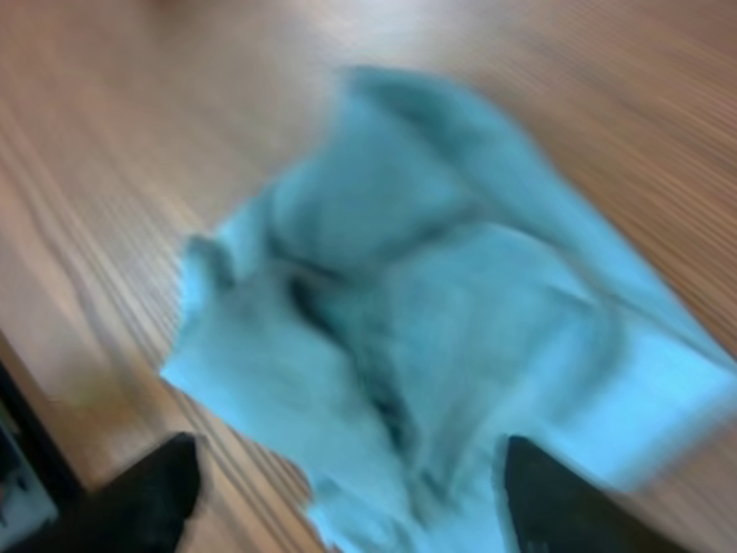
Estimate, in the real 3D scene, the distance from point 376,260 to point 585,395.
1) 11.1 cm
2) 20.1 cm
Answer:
1) 11.1 cm
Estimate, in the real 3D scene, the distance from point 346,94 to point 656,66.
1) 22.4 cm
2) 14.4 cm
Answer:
2) 14.4 cm
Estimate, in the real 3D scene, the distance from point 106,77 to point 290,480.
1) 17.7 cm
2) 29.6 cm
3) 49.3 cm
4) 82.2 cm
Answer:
2) 29.6 cm
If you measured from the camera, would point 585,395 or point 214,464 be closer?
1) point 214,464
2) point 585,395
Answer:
2) point 585,395
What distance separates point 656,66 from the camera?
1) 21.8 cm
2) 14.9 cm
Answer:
1) 21.8 cm
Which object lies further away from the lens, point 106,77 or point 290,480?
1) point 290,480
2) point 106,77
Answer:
2) point 106,77
